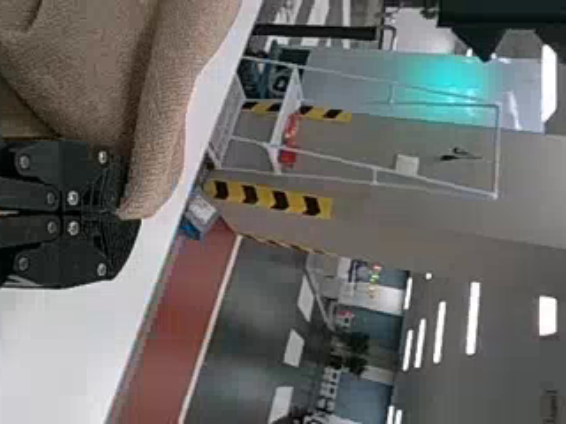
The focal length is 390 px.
(1) I need the depth offset of the surface at (x=374, y=384) relative to the surface at (x=345, y=271), please. I need it in centimeters.
Solution: 533 cm
(2) Is the surface at (x=310, y=115) at a shallower depth than the surface at (x=527, y=142)?
Solution: No
(3) Need to know the nearer one: the surface at (x=160, y=313) or the surface at (x=474, y=394).
Solution: The surface at (x=160, y=313)
(4) Need depth of the surface at (x=374, y=212) from the camera. I need it in centimeters.
Solution: 213 cm
